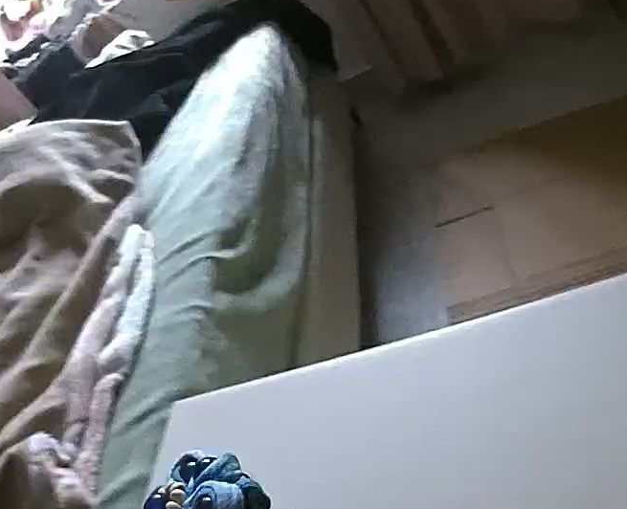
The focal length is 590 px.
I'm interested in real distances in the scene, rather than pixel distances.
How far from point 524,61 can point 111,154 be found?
1.148 meters

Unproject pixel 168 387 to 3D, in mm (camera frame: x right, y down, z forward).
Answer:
(-108, 99, 425)

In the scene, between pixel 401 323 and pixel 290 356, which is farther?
pixel 401 323

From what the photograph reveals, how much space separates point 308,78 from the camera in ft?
3.857

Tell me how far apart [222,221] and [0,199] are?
0.841 ft

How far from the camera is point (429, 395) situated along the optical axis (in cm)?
28.4

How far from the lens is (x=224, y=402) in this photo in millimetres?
356

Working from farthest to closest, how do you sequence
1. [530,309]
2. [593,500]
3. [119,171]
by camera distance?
1. [119,171]
2. [530,309]
3. [593,500]

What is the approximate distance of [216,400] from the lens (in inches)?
14.23

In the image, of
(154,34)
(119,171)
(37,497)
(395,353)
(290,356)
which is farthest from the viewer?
(154,34)

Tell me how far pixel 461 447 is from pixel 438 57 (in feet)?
4.580

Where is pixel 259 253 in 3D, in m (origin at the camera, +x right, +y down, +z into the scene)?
(-0.058, -0.002, 0.646)

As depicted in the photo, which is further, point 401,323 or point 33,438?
point 401,323

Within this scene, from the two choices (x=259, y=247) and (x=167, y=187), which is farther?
(x=167, y=187)

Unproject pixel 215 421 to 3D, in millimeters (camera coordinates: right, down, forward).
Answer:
(-59, 101, 346)

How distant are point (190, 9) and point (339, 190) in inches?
32.86

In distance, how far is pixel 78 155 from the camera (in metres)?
0.669

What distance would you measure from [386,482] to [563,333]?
113 mm

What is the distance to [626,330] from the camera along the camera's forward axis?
0.252 meters

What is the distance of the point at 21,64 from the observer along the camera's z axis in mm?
1871

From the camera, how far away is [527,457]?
232mm

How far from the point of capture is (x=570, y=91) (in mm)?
1237

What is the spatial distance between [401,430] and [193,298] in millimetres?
279
